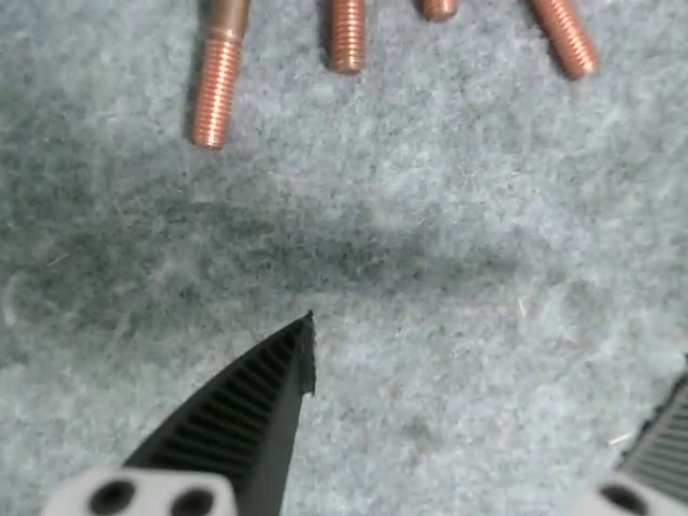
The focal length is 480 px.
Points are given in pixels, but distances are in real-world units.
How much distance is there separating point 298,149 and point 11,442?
114 millimetres

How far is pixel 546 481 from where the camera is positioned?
148 mm

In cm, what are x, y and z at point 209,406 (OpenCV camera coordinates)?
(-2.6, 2.9, 9.5)

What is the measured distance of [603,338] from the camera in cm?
14.7

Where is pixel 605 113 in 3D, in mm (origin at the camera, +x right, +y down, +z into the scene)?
(77, -42, 144)

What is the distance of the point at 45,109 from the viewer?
0.13 metres

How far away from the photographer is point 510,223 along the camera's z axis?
0.470 ft

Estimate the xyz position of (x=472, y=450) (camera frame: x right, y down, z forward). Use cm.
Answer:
(3.9, 5.8, 14.6)

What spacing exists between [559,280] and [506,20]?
0.252ft

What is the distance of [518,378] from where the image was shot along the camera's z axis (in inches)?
5.74

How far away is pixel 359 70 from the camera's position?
0.13 metres

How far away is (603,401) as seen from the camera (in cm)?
14.8

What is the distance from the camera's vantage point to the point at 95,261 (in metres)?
0.13

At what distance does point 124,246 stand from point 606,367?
0.478 ft

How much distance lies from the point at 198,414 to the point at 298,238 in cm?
6.0

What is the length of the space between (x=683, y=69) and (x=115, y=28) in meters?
0.16

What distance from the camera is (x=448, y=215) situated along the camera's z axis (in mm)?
142

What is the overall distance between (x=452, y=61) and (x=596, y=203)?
0.196 ft
